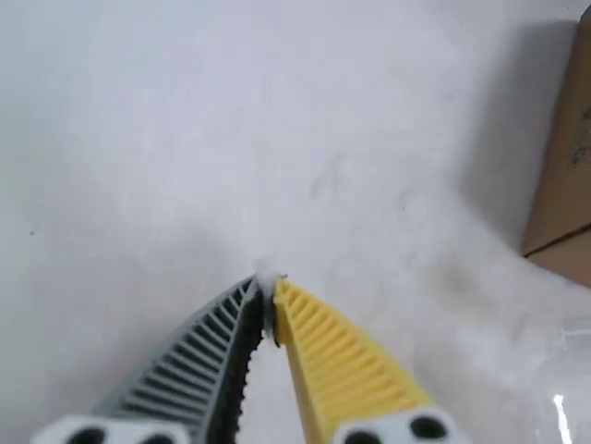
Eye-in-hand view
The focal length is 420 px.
From the camera's viewpoint, the farther of the spot at pixel 366,353 and the spot at pixel 141,345 is the spot at pixel 141,345.
The distance from the camera to the spot at pixel 312,399 is 0.086 metres.
The scene depth at the spot at pixel 307,233 is 0.180 metres.
